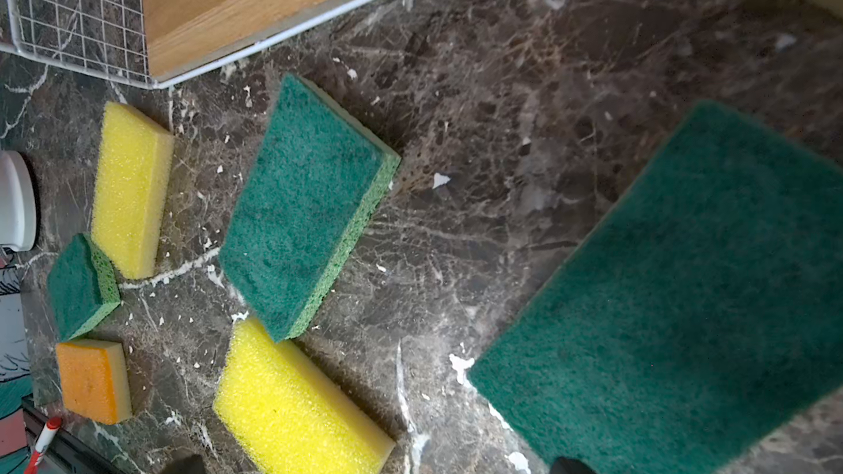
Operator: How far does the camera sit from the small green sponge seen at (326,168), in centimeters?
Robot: 19 centimeters.
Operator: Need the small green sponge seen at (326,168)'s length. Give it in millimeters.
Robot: 118 millimeters.
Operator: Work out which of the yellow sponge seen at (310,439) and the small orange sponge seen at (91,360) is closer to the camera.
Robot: The yellow sponge.
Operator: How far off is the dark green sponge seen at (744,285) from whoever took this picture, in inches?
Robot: 4 inches.
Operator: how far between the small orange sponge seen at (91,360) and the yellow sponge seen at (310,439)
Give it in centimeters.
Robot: 29 centimeters.
